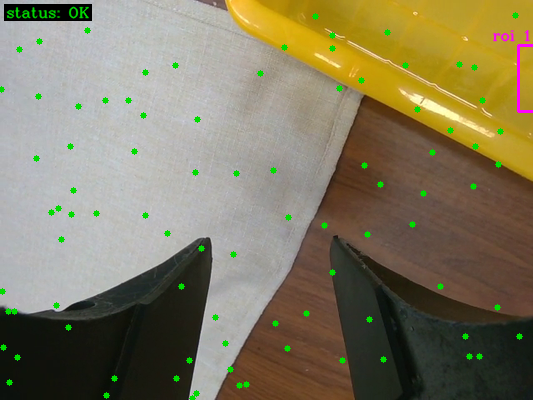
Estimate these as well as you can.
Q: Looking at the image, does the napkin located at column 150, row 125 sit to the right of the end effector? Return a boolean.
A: false
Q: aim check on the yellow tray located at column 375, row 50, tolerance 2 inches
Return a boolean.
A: false
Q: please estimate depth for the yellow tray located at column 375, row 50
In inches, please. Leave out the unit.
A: 6.9
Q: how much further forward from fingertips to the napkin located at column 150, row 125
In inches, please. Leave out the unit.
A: 3.9
